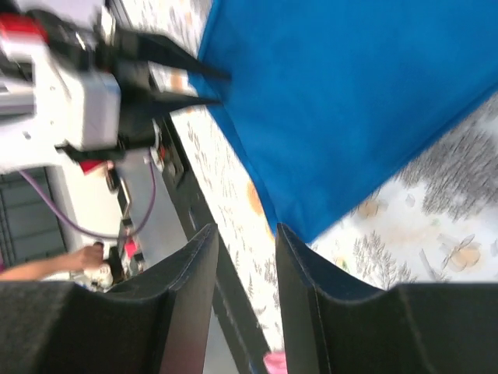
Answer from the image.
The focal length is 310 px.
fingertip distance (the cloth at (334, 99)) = 12 centimetres.
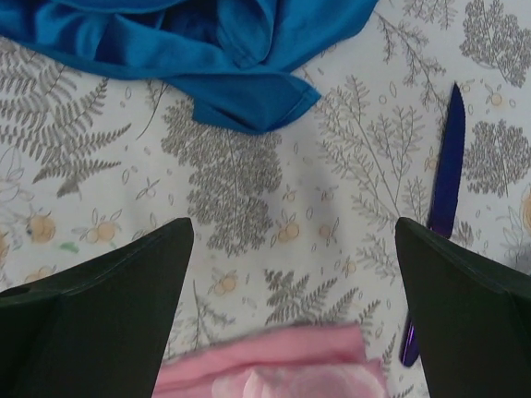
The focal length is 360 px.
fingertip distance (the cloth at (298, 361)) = 15 centimetres.
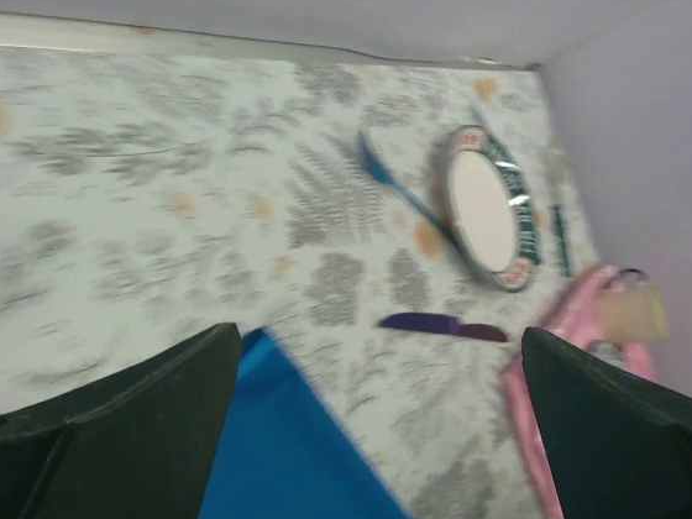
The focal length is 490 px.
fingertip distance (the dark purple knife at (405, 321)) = 27 centimetres.
